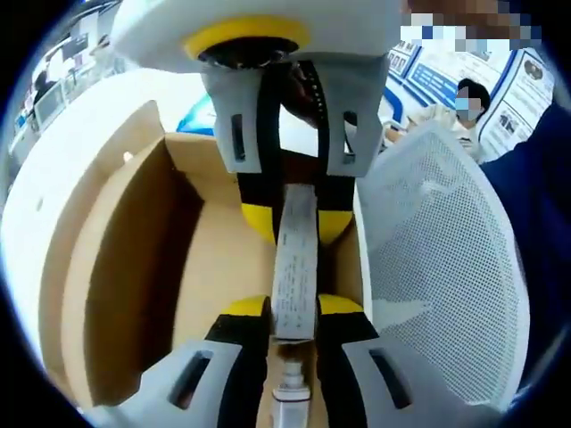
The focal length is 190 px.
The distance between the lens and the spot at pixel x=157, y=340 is 103 mm.
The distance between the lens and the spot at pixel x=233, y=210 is 192 mm.
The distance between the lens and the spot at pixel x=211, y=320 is 133 mm.
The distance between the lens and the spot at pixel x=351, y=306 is 86 mm.
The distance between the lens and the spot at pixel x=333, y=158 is 89 mm.
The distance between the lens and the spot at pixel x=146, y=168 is 106 mm.
